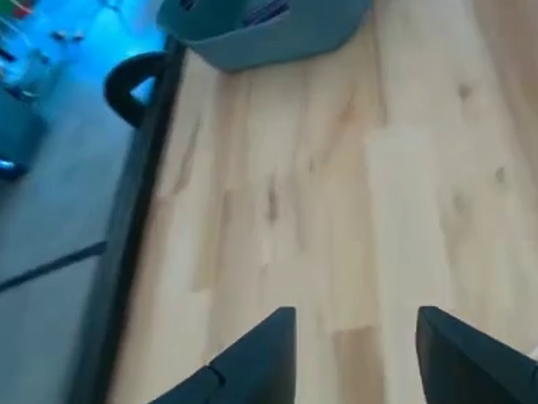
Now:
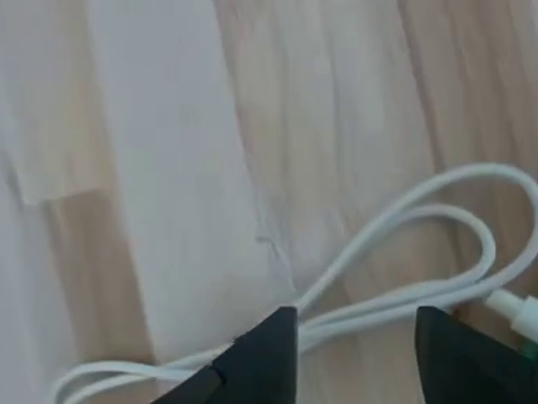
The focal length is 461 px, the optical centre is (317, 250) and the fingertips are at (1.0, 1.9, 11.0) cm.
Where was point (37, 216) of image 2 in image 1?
[329, 341]
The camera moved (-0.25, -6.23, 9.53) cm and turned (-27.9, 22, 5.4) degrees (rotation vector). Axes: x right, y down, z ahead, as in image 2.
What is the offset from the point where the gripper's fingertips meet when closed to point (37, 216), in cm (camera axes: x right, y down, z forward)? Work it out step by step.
Same point in image 1: (329, 341)
Lens distortion: small
Without the rotation = (329, 341) rotated by (27.9, -22, -5.4) degrees = (137, 115)
Parallax in y = 115 - 216 = -101 px
Pixels from centre = 115 - 250 = -135 px
Depth = (focal length * move down - pixels from centre * move ahead) / parallax = (461 * (-6.23) - (-135) * 9.53) / (-101) = (-2872.03 - (-1286.55)) / (-101) = -1585.48 / (-101) = 15.7 cm
Right of the camera = (x - centre x) * depth / focal length = (37 - 317) * 15.7 / 461 = -9.5 cm
Down from the camera = (y - centre y) * depth / focal length = (216 - 250) * 15.7 / 461 = -1.2 cm
From the fingertips = (right, down, depth) - fingertips = (-9.5, -1.2, 15.7) - (1.0, 1.9, 11.0) = (-10.5, -3.1, 4.7) cm
Between the fingers? no
